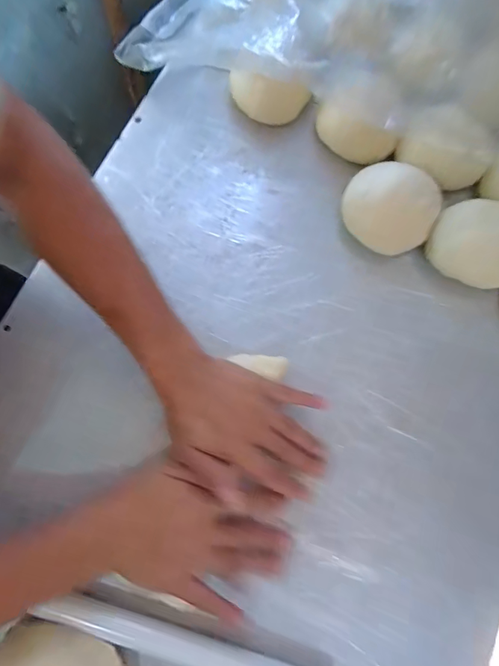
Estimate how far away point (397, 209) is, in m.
0.37
